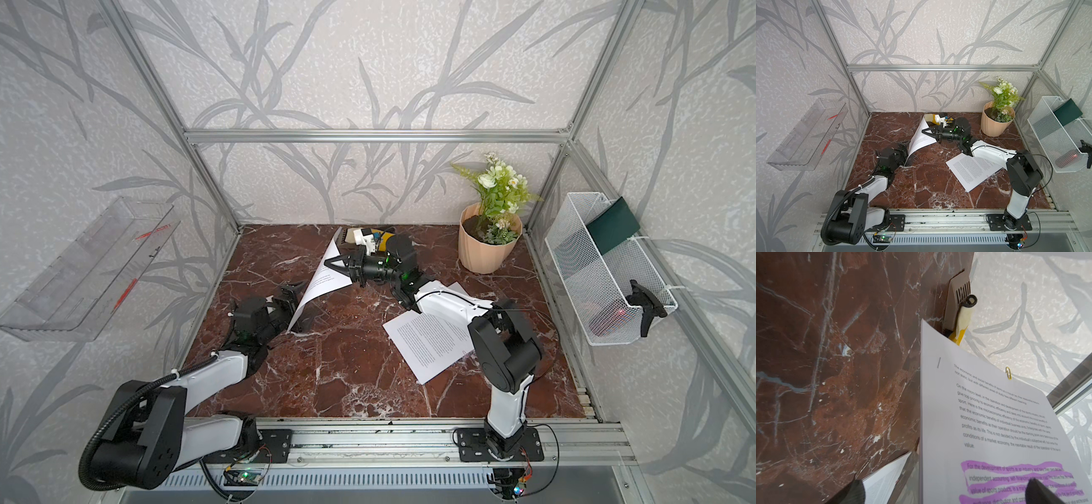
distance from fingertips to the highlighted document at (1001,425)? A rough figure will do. The Euclidean distance from the gripper fingertips to the highlighted document at (1001,425) is 10 cm.
